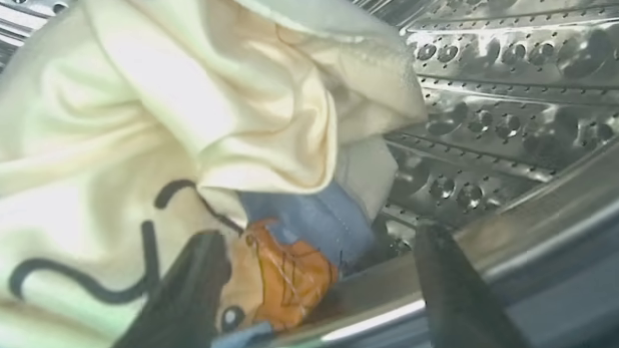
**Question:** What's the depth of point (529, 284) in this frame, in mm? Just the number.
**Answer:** 119

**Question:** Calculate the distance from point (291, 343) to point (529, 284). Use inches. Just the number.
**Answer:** 2.5

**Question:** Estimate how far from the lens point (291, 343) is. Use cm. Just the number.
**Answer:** 13.3

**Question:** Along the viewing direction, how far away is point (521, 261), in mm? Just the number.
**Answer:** 122

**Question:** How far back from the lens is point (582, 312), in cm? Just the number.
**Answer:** 10.7

